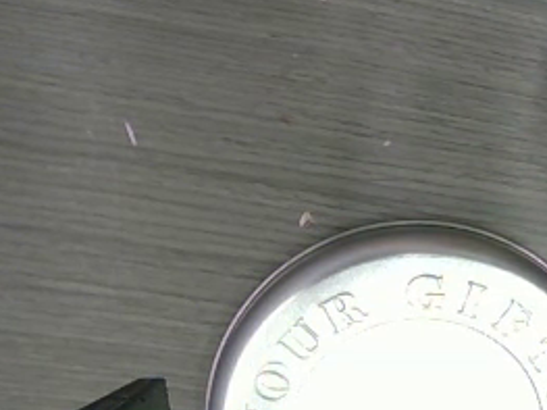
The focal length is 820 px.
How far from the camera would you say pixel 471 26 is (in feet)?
0.787

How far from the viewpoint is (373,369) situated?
0.811 ft

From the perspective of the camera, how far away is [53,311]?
0.265 m

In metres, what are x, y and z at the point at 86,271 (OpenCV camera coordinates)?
(-0.056, 0.021, 0.262)

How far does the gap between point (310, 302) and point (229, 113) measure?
60 mm

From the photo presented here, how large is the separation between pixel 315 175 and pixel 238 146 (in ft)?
0.079

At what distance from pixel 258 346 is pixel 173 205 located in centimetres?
5.0

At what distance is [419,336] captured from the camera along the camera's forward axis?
24.4cm

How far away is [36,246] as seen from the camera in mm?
262

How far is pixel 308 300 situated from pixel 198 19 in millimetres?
86

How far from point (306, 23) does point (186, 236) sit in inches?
2.86

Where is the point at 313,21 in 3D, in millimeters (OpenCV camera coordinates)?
(12, -52, 243)

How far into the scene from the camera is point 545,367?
0.799 feet

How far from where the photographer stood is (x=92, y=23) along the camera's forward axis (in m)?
0.248

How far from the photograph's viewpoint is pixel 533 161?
246mm

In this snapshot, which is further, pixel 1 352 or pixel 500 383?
pixel 1 352

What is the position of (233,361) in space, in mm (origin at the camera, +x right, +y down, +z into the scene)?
(-12, 48, 252)

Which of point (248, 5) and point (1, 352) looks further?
point (1, 352)

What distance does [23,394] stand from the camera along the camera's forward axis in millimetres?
271

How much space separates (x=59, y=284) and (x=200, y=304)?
0.141 ft
